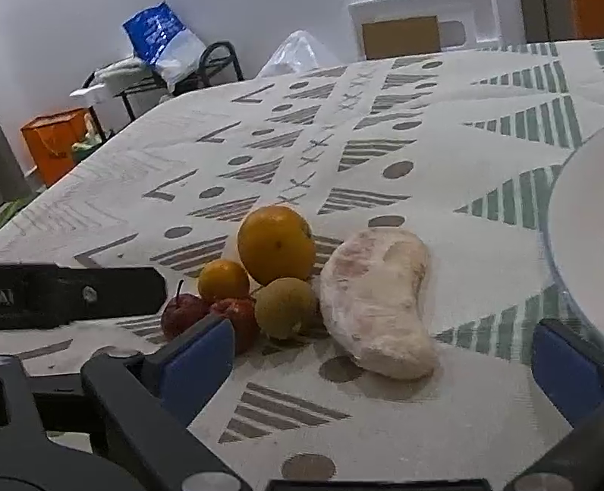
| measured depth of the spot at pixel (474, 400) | 187 millimetres. |
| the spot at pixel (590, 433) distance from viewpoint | 65 millimetres. |
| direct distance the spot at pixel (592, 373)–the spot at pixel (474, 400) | 98 millimetres. |
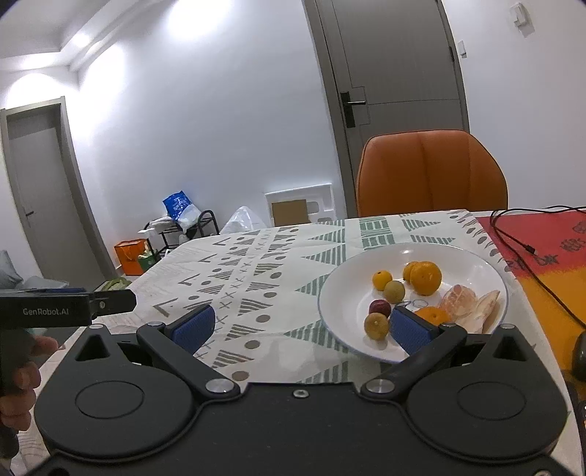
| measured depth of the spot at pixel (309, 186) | 1790 millimetres. |
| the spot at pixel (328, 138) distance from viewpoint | 1660 millimetres. |
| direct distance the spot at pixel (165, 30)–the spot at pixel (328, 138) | 1615 millimetres. |
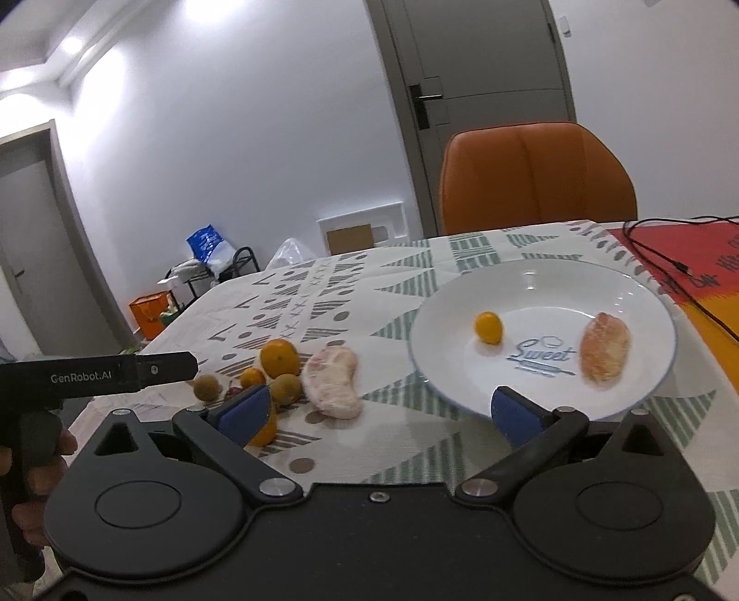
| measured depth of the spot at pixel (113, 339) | 2219 millimetres. |
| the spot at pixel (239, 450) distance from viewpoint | 67 millimetres. |
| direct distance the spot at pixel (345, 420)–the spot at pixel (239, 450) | 188 millimetres. |
